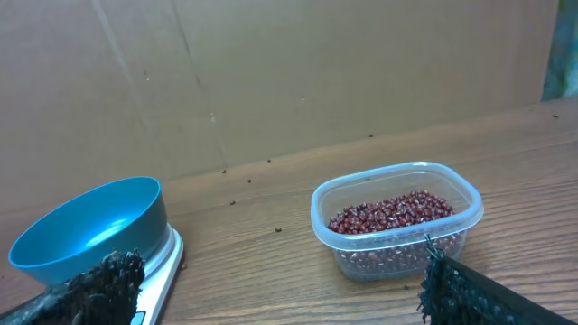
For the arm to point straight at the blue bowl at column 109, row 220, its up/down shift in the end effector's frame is 0.186 m down.
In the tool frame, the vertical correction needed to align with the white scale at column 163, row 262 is 0.193 m down.
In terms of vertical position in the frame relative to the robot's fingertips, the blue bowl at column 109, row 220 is further up.
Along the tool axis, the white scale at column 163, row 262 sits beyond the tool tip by 0.204 m.
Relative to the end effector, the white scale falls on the left.
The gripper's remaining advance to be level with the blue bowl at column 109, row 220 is 0.278 m.
